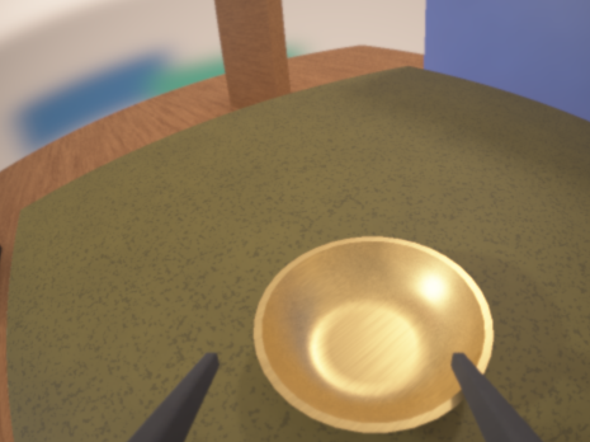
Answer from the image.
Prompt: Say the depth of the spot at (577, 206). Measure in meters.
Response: Roughly 0.187 m.

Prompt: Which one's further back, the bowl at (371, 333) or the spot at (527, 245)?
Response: The spot at (527, 245).

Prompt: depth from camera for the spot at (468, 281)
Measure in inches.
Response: Roughly 4.9 in.

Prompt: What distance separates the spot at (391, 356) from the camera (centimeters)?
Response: Roughly 12.4 cm.

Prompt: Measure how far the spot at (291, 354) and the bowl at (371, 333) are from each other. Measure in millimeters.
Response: Roughly 35 mm.

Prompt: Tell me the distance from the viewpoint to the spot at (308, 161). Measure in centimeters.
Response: Roughly 27.0 cm.

